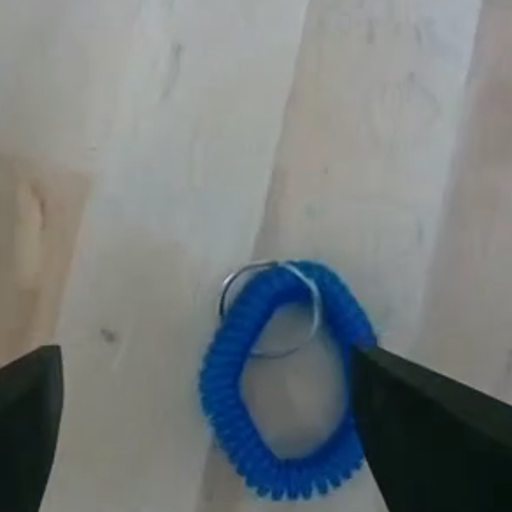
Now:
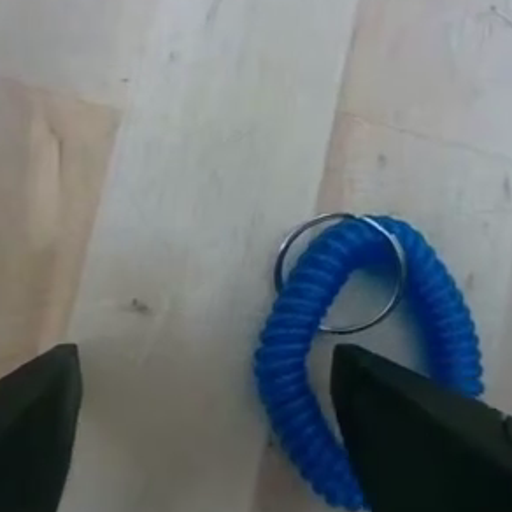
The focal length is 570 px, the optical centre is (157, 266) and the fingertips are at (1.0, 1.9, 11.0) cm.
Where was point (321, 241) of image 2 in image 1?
[253, 284]
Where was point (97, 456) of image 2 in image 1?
[73, 460]
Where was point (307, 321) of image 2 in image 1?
[240, 349]
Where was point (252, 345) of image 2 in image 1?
[198, 367]
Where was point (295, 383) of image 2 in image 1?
[232, 397]
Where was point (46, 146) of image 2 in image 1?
[30, 206]
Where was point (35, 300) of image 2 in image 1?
[23, 330]
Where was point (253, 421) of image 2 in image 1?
[199, 428]
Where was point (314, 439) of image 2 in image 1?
[247, 442]
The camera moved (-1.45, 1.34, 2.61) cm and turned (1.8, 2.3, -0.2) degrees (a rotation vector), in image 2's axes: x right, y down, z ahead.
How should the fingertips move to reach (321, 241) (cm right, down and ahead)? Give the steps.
Match in image 1: (253, 284)
Lens distortion: small
Corrected for the turn = (253, 284) rotated by (-1.8, -2.3, 0.2) degrees = (230, 302)
Disparity in x = 230 - 321 = -91 px
Pixels from centre = 230 - 157 = 73 px
Depth = (focal length · move right - pixels from centre · move ahead) / disparity = (570 · (-1.45) - 73 · 2.61) / (-91) = (-826.5 - 190.53) / (-91) = -1017.03 / (-91) = 11.2 cm
Right of the camera = (x - centre x) · depth / focal length = (321 - 157) · 11.2 / 570 = 3.2 cm
Down from the camera = (y - centre y) · depth / focal length = (241 - 266) · 11.2 / 570 = -0.5 cm
From the fingertips = (right, down, depth) - fingertips = (3.2, -0.5, 11.2) - (1.0, 1.9, 11.0) = (2.2, -2.4, 0.2) cm
Would closing now pinch that exact spot? no
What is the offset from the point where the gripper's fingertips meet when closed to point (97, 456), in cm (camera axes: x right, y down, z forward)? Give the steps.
Match in image 1: (73, 460)
Lens distortion: small
Corrected for the turn = (73, 460) rotated by (-1.8, -2.3, 0.2) degrees = (48, 481)
Disparity in x = 48 - 97 = -49 px
Pixels from centre = 48 - 157 = -109 px
Depth = (focal length · move right - pixels from centre · move ahead) / disparity = (570 · (-1.45) - (-109) · 2.61) / (-49) = (-826.5 - (-284.49)) / (-49) = -542.01 / (-49) = 11.1 cm
Right of the camera = (x - centre x) · depth / focal length = (97 - 157) · 11.1 / 570 = -1.2 cm
Down from the camera = (y - centre y) · depth / focal length = (456 - 266) · 11.1 / 570 = 3.7 cm
From the fingertips = (right, down, depth) - fingertips = (-1.2, 3.7, 11.1) - (1.0, 1.9, 11.0) = (-2.2, 1.8, 0.1) cm
Would closing now pinch that exact spot? maybe
